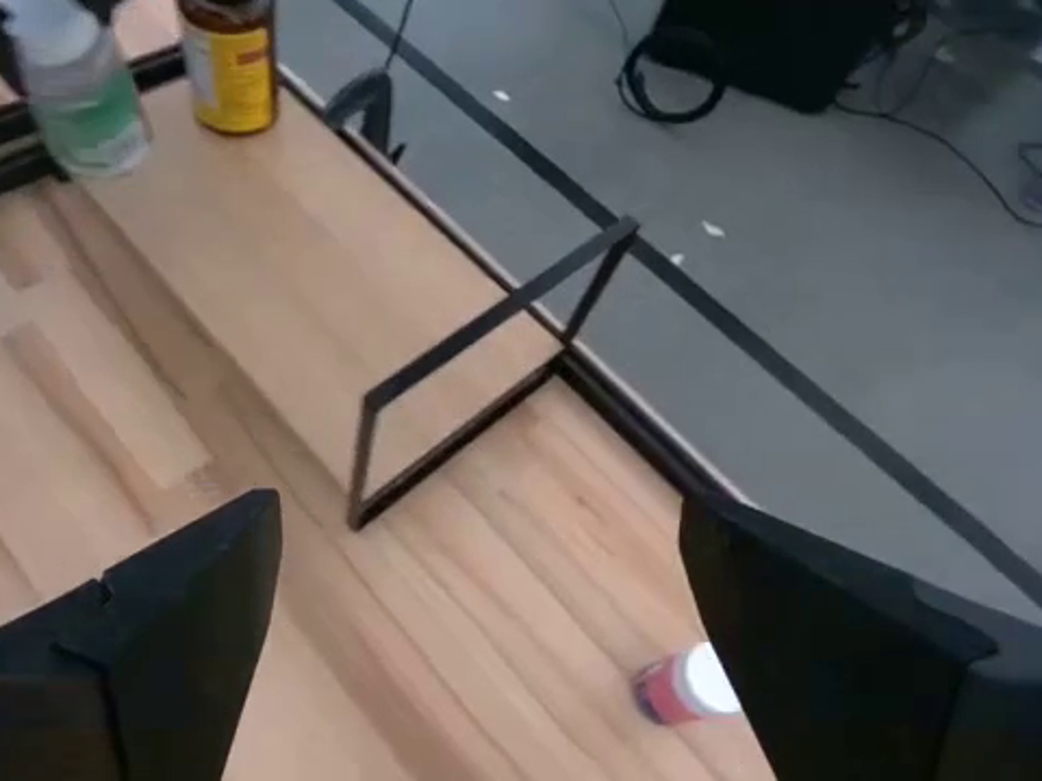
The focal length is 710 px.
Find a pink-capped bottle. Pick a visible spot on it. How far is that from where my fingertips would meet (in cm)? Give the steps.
Where the fingertips would meet: at (490, 513), depth ≈ 10.9 cm
Pink-capped bottle: at (687, 684), depth ≈ 38.7 cm
Ahead = object depth - fingertip depth = 38.7 - 10.9 = 27.8 cm
Right of the fingertips ≈ 13.6 cm
Down from the fingertips ≈ 14.2 cm
Total distance = √(ahead² + right² + down²) = √(27.8² + 13.6² + 14.2²) = 34.1 cm
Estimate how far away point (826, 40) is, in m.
2.020
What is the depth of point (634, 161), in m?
2.032
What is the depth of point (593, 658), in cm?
46.3
